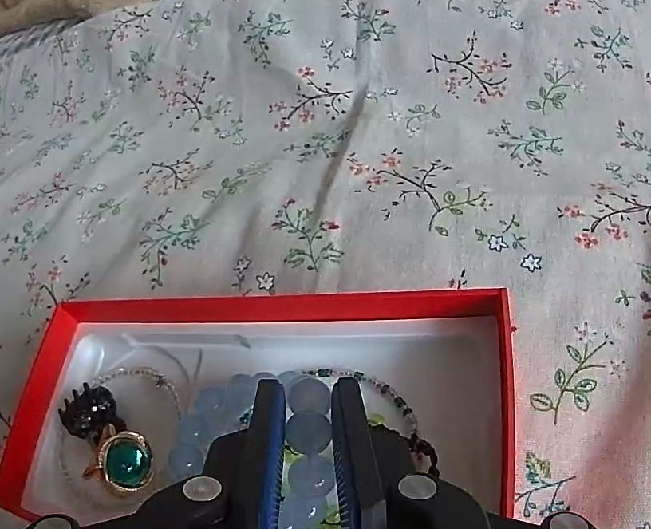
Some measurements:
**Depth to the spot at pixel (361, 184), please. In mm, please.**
About 257mm.

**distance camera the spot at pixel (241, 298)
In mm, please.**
About 165mm.

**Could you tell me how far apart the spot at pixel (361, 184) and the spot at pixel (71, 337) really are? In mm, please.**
About 162mm.

